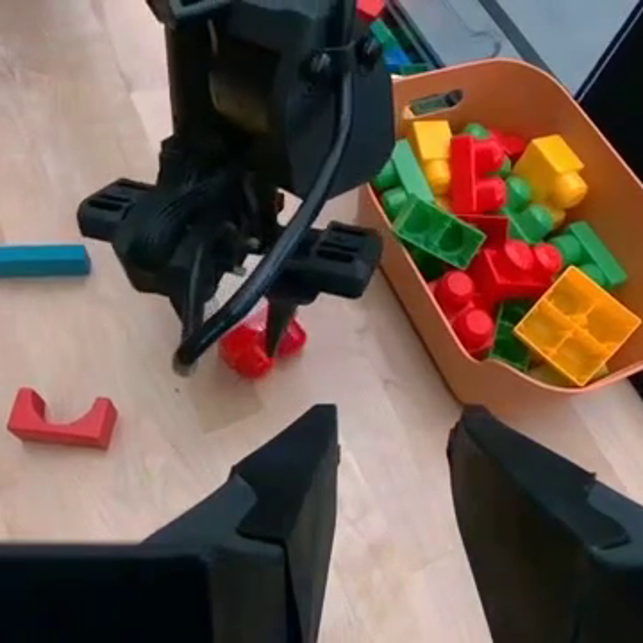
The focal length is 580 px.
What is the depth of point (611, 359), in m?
0.456
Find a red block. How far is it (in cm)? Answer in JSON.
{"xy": [477, 193], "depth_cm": 46.5}
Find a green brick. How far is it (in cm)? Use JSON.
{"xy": [581, 247], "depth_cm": 48.0}
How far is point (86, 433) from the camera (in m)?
0.386
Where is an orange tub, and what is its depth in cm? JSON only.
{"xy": [517, 100], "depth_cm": 50.4}
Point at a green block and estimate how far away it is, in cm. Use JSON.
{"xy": [431, 231], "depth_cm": 42.7}
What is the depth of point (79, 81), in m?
0.557
